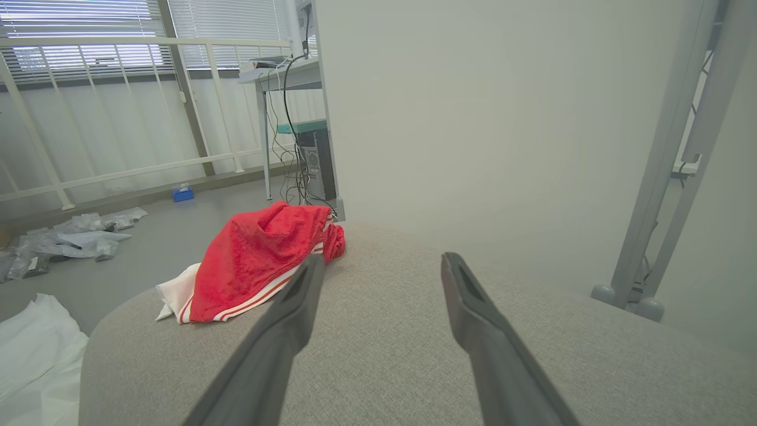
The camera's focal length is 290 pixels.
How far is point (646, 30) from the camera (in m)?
0.393
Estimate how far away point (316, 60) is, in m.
0.998
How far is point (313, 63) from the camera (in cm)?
101.2
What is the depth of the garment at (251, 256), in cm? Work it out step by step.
True size ≈ 19.1 cm
Opposite edges: (193, 292), (330, 209)
Size in the image = √((330 − 193)² + (292 − 209)²) = 160 px
Depth = focal length × true size / size in the image = 290 × 19.1 / 160 = 34.6 cm
